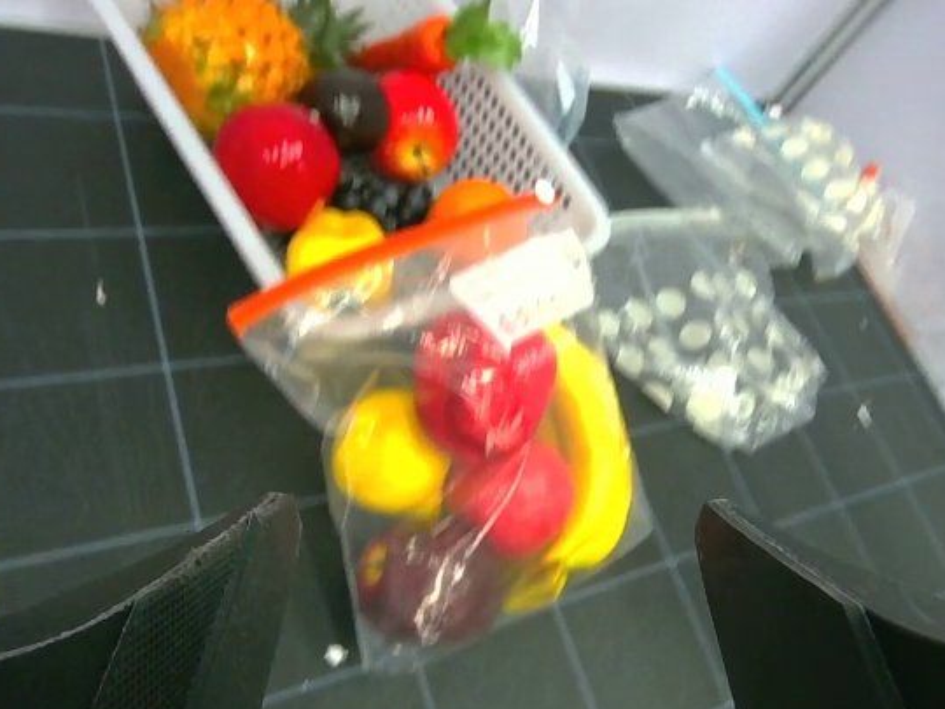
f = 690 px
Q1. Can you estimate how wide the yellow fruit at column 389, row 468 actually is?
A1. The real width of the yellow fruit at column 389, row 468 is roughly 6.2 cm.

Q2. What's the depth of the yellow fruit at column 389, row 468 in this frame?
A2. The z-distance from the camera to the yellow fruit at column 389, row 468 is 37.6 cm.

